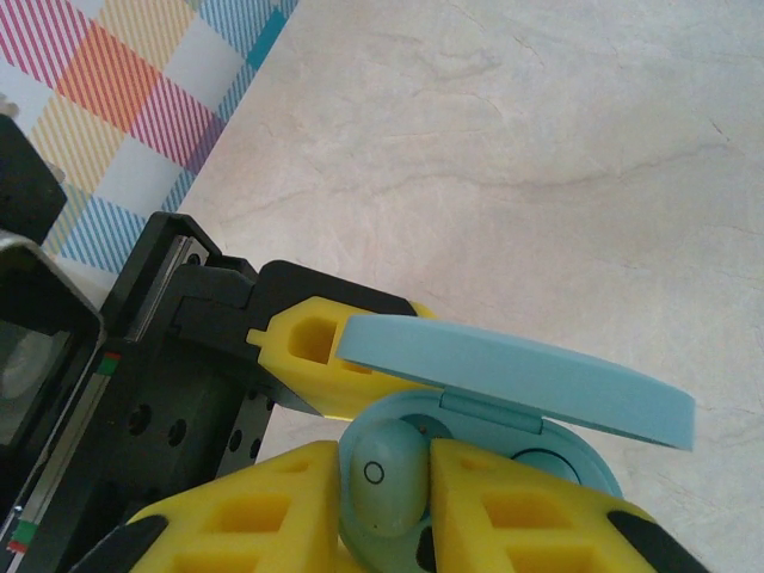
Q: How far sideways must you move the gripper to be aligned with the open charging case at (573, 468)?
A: right: 1.5 in
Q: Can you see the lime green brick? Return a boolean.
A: false
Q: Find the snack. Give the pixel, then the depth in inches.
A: not in this picture
